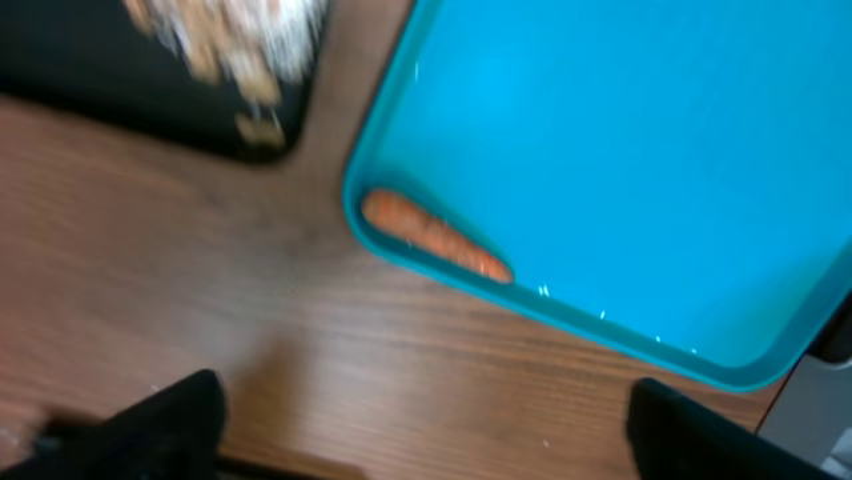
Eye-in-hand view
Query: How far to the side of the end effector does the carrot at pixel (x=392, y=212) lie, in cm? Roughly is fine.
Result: left 2 cm
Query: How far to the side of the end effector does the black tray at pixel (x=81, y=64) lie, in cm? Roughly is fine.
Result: left 20 cm
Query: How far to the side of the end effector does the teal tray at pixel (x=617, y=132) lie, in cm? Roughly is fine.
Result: right 13 cm
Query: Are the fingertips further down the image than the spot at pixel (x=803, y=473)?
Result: no
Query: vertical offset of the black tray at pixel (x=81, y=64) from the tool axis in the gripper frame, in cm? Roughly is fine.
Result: up 5 cm
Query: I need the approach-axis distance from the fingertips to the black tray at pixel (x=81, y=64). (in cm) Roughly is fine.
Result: 20 cm
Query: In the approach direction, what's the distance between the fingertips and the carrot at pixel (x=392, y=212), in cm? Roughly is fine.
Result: 18 cm
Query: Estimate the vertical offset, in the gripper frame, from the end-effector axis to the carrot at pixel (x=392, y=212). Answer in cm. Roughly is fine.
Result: down 3 cm
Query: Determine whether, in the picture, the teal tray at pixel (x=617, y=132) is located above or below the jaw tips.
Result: above
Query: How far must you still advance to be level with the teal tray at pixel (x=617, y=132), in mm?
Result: 237 mm
